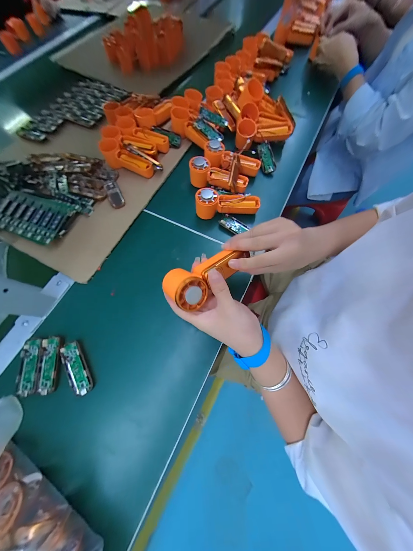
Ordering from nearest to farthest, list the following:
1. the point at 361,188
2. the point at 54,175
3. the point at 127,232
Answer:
1. the point at 127,232
2. the point at 54,175
3. the point at 361,188

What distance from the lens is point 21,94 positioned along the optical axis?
2.589 feet

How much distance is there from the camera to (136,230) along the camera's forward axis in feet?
1.211

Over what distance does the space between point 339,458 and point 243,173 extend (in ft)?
1.528

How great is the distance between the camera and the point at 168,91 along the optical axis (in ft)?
1.836

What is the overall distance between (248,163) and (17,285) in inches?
20.51

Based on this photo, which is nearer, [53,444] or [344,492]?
[344,492]

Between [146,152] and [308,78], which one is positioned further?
[308,78]

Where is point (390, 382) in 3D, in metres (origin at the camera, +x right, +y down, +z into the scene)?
(0.147, 0.085, 0.139)

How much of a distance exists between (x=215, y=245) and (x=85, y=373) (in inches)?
12.17

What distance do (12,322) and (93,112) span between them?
1.887 feet

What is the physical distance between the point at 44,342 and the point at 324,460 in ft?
1.345

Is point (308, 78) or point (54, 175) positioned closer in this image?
point (54, 175)

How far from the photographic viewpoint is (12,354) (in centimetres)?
29.3

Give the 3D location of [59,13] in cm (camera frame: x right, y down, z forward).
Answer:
(-61.8, -110.3, 73.4)

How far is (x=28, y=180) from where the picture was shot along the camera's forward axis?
1.309 feet

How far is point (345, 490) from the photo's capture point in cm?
15.3

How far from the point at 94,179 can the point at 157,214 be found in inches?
7.17

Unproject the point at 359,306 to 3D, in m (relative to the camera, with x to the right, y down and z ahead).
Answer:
(0.178, 0.035, 0.203)

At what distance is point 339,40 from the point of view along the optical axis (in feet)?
1.561

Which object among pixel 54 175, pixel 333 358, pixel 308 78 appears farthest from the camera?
pixel 308 78

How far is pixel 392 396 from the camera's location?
0.135 m

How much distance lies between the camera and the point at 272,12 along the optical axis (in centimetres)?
72.2
